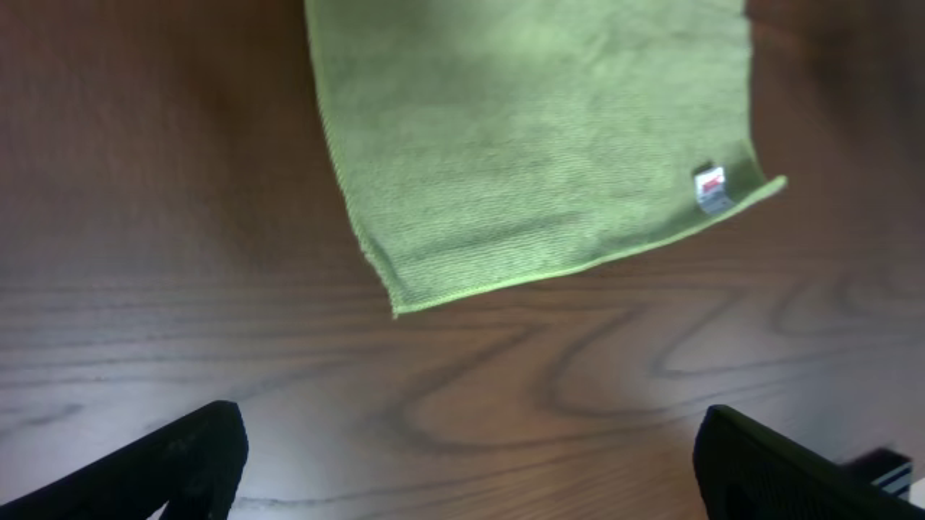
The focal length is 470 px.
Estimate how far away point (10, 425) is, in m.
0.179
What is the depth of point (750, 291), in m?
0.370
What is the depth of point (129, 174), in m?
0.187
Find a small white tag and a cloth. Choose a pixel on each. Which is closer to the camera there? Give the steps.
Small white tag: at (714, 202), depth ≈ 32.6 cm
Cloth: at (531, 116), depth ≈ 26.4 cm
Depths: 26.4 < 32.6
Closer: cloth
